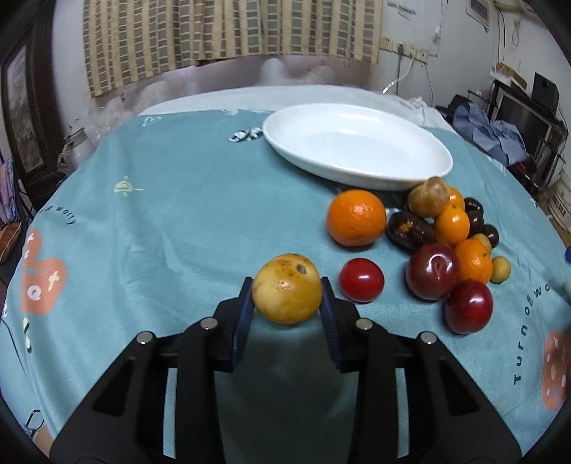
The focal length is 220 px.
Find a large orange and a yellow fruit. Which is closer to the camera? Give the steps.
Large orange: pixel (355, 213), depth ≈ 14.6 cm
Yellow fruit: pixel (286, 287), depth ≈ 9.6 cm
Compare the depths: 9.6 < 14.6
Answer: yellow fruit
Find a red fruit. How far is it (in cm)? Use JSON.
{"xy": [361, 279], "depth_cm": 12.8}
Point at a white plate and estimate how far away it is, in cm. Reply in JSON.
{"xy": [361, 147], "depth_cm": 27.9}
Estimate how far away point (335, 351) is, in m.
0.07
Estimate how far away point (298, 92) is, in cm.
49.9
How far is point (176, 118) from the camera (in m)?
0.39
